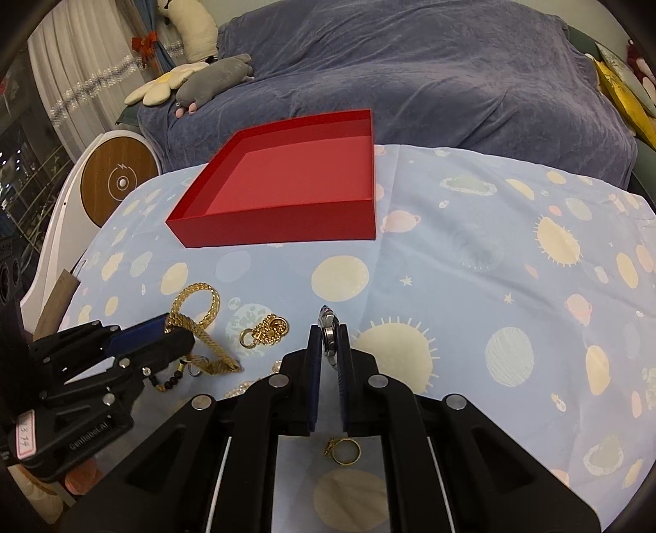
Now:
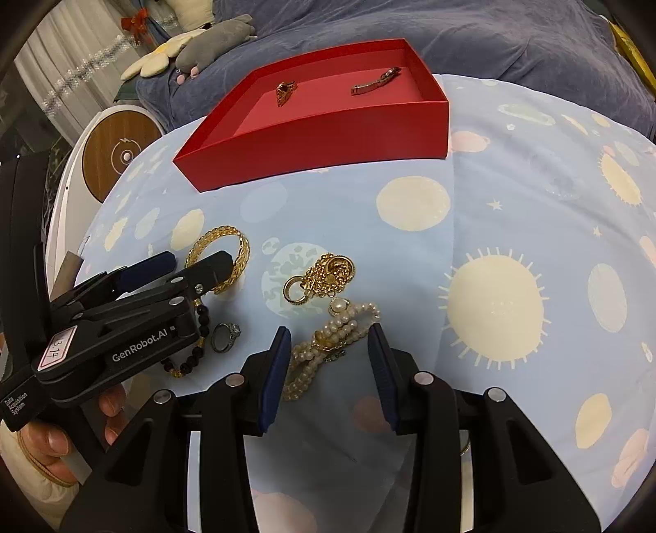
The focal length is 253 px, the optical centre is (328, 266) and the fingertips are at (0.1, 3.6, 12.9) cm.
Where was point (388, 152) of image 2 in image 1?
[328, 234]
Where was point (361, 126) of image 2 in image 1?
[304, 217]
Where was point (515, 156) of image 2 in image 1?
[440, 233]
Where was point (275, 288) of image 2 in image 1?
[234, 335]
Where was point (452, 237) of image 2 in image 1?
[363, 307]
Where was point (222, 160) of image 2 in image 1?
[201, 228]
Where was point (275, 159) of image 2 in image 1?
[243, 233]
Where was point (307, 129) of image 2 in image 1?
[264, 216]
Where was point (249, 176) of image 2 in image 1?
[223, 242]
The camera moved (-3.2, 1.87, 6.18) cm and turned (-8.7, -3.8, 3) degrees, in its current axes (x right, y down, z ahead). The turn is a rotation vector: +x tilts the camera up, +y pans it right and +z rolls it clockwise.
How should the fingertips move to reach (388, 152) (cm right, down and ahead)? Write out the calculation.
In image 1: (328, 234)
Lens distortion: too large to triangulate
Depth ≈ 17.2 cm
Right of the camera ≈ 4.5 cm
Down from the camera ≈ -8.5 cm
Offset = (right, down, depth) - fingertips = (4.5, -8.5, 17.2) - (0.1, 3.6, 12.9) = (4.4, -12.1, 4.3) cm
Between the fingers? no
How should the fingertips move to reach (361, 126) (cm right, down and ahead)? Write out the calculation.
In image 1: (304, 217)
Lens distortion: too large to triangulate
Depth ≈ 15.5 cm
Right of the camera ≈ 2.3 cm
Down from the camera ≈ -9.7 cm
Offset = (right, down, depth) - fingertips = (2.3, -9.7, 15.5) - (0.1, 3.6, 12.9) = (2.2, -13.3, 2.6) cm
Between the fingers? no
